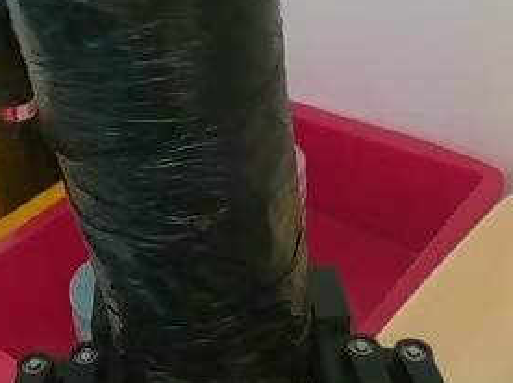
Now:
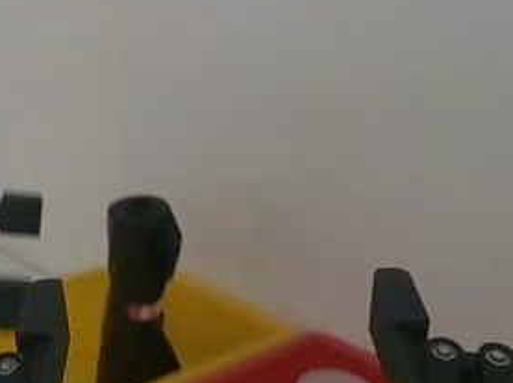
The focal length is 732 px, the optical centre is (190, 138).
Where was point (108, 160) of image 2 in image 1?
out of view
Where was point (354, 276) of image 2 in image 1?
hidden
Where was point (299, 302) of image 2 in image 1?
hidden
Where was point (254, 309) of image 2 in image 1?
hidden
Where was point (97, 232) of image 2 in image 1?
out of view
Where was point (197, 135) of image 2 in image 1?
out of view
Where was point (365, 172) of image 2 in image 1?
out of view
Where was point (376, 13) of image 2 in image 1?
out of view
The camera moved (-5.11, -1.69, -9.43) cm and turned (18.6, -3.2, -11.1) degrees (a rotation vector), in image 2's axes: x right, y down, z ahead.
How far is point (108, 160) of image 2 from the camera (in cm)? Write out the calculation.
In image 1: out of view, so can't triangulate
Depth: about 69.0 cm
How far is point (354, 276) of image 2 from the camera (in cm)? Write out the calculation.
In image 1: hidden, so can't triangulate
Depth: about 53.2 cm
